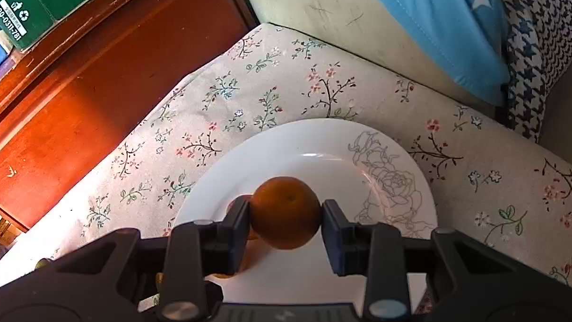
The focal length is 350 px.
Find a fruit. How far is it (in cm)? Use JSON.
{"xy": [284, 208], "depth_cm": 13.0}
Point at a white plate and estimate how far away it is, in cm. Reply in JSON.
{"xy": [350, 164], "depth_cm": 25.9}
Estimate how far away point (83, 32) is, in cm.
32.9
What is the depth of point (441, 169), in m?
0.229
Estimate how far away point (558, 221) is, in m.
0.167
